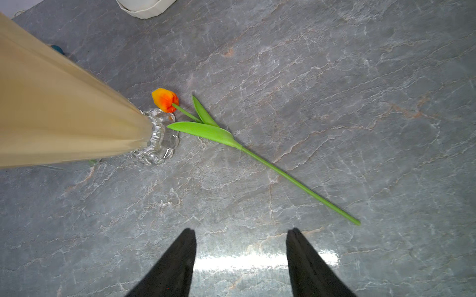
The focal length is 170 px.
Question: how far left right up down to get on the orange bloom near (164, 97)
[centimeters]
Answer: left: 11.6, up: 3.5

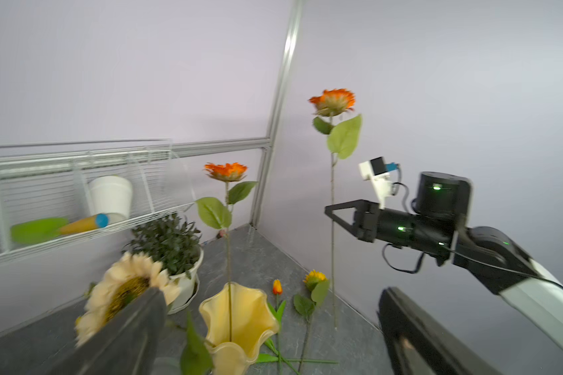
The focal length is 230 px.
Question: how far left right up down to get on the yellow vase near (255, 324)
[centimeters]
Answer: left: 2.5, down: 37.9

